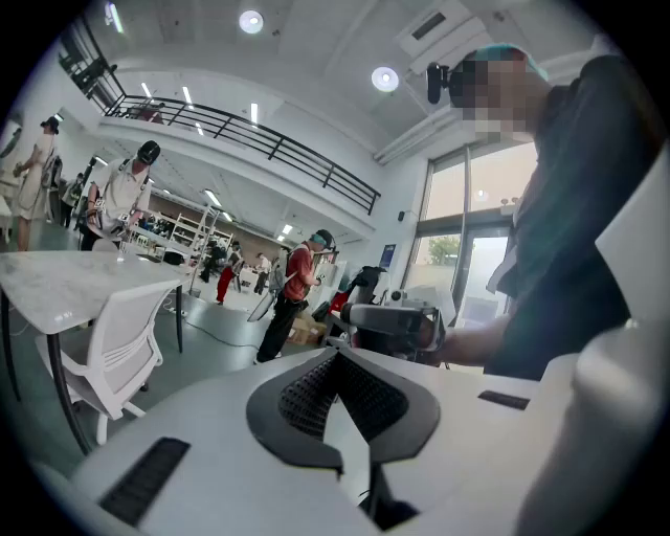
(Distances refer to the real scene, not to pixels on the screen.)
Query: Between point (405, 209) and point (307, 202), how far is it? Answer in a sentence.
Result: I get 1.92 metres.
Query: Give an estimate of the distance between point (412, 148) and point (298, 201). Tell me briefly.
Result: Around 2.91 metres, point to point.
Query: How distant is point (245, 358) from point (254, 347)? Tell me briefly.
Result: About 0.32 metres.
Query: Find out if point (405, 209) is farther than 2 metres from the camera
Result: yep
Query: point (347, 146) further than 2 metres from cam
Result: yep
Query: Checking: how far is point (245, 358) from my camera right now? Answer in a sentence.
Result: I'd estimate 1.46 metres.
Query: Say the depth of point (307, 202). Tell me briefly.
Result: Estimated at 2.87 metres.
